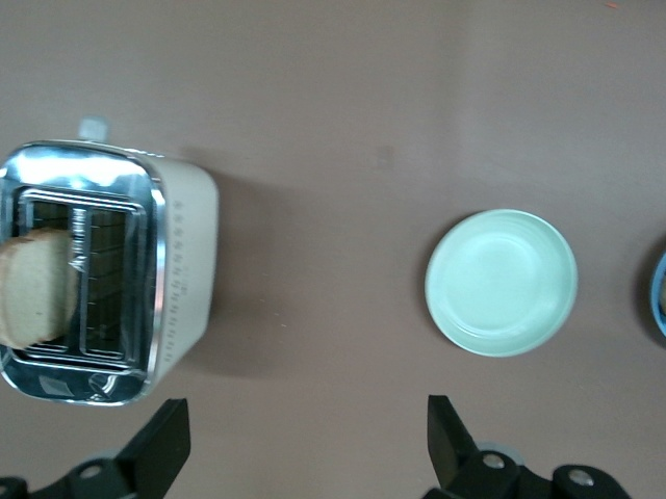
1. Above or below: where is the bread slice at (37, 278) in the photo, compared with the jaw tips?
In the photo, the bread slice at (37, 278) is above the jaw tips.
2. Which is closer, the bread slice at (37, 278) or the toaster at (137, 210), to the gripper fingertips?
That would be the toaster.
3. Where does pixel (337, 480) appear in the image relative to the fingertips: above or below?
In the image, pixel (337, 480) is below the fingertips.
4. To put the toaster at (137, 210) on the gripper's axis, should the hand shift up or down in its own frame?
It's up in the gripper's frame.
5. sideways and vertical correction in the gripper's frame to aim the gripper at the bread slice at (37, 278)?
You'd move 252 mm left and 24 mm up.
